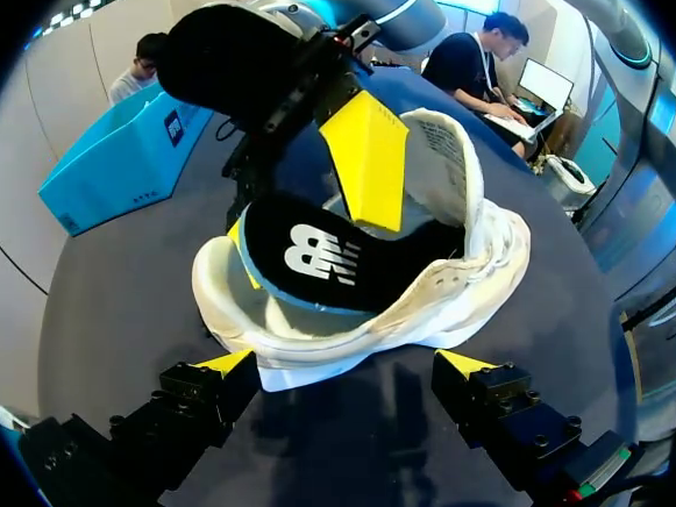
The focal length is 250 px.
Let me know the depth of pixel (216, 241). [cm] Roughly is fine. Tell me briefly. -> The depth is 11 cm.
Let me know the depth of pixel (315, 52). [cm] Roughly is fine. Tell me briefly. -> The depth is 9 cm.
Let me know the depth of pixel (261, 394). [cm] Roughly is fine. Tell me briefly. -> The depth is 17 cm.
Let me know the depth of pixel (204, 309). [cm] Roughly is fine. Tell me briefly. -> The depth is 10 cm.
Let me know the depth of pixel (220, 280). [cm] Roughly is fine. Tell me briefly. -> The depth is 11 cm.
